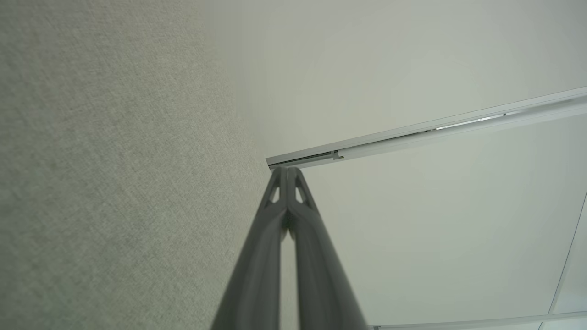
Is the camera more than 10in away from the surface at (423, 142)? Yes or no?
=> yes
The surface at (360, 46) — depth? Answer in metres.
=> Approximately 0.589m.
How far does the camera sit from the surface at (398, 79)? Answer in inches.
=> 24.1in from the camera.
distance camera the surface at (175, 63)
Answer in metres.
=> 0.234m or so.
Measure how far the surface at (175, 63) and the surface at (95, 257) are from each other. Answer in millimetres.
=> Close to 191mm.
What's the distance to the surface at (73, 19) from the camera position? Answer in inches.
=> Maybe 5.7in.
